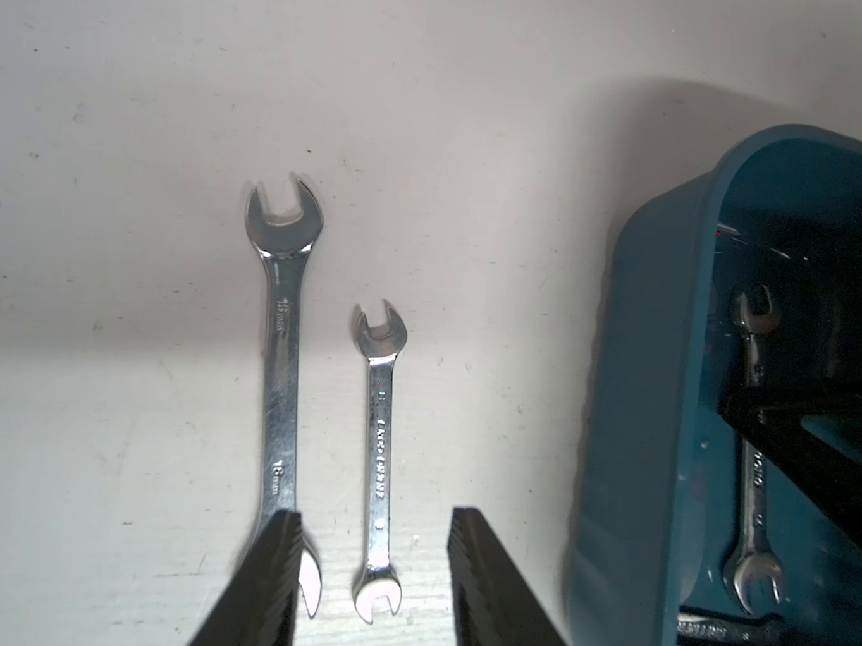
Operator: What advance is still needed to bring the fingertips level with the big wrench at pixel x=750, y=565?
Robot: 6.5cm
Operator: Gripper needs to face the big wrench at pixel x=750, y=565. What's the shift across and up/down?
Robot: Right by 18.2cm / down by 12.1cm
